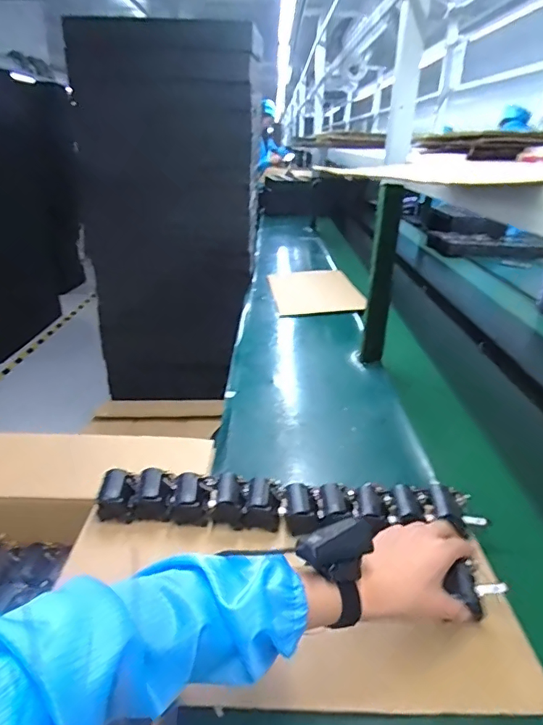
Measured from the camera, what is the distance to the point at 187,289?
1.93 meters

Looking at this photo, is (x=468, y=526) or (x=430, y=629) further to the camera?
(x=468, y=526)

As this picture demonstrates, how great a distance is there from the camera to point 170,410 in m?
2.04

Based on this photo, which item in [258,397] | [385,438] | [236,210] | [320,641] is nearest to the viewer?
[320,641]

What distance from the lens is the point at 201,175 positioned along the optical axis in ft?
5.40

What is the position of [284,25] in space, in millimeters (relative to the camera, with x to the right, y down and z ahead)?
(59, -1509, 2185)

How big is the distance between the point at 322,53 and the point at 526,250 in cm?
134.6

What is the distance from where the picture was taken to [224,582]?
420 mm

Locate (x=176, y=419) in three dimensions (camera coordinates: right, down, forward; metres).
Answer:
(-0.393, 0.235, 2.009)

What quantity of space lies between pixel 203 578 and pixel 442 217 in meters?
2.49

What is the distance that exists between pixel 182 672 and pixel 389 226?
0.86m

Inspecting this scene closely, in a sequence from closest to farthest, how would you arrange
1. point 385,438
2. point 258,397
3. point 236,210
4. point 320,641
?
point 320,641, point 385,438, point 258,397, point 236,210

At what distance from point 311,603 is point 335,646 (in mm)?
113

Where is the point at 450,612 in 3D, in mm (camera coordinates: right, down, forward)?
(184, 256, 500)

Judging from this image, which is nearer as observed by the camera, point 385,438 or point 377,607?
point 377,607

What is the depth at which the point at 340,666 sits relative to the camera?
0.50 metres

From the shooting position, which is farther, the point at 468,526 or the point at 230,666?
the point at 468,526

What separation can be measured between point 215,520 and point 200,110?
1265 mm

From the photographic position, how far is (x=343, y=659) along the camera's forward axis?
50.1 cm

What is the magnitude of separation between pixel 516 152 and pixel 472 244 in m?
1.39

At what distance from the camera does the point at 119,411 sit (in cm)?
202.2

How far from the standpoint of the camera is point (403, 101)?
2.974 ft

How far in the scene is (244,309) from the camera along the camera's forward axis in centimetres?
146.5
